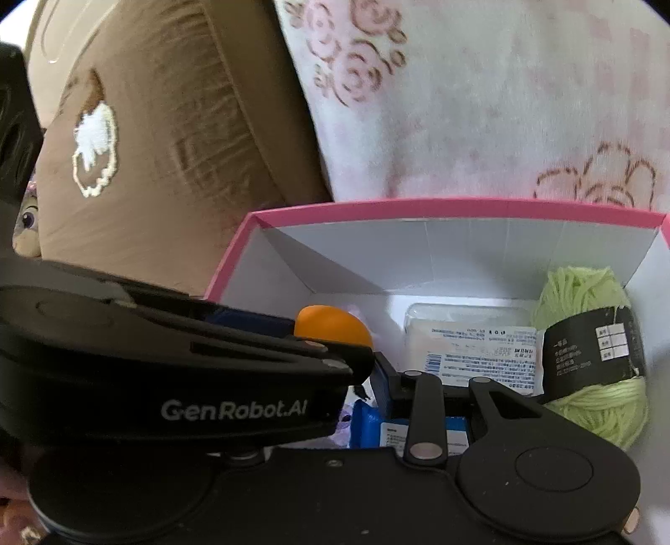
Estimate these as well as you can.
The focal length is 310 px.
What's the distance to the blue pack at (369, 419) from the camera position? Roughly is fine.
The blue pack at (369, 419) sits about 0.17 m away.
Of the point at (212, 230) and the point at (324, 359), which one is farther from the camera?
It would be the point at (212, 230).
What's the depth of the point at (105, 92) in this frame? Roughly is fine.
I'd say 0.17 m.
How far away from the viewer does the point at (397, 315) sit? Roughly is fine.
Somewhere near 0.25 m.
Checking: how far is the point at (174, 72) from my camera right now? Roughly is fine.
It's about 0.15 m away.
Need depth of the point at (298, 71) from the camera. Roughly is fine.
The camera is 0.16 m from the point at (298, 71).
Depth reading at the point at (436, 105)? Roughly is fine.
It's 0.13 m away.
